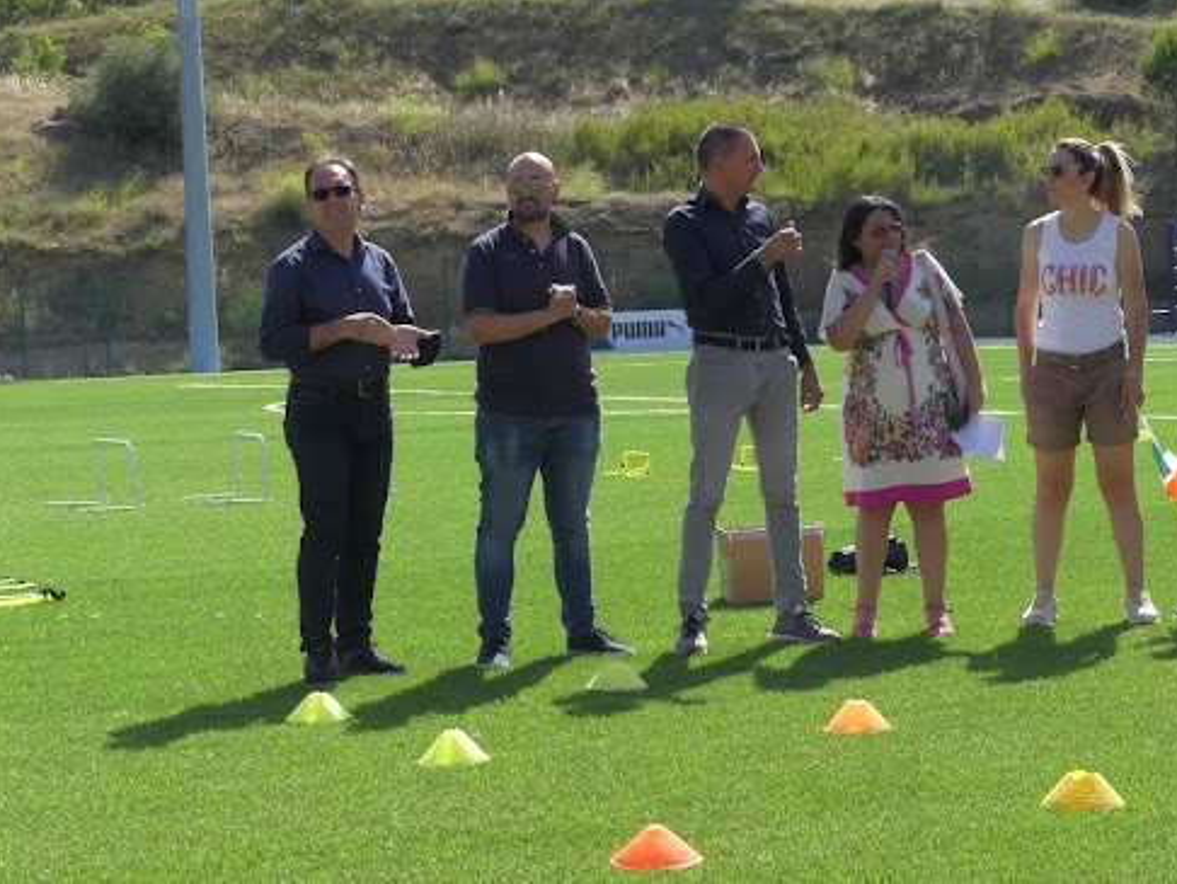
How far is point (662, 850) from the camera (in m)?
6.707
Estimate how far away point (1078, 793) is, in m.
7.211
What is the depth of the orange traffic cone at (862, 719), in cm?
851.6
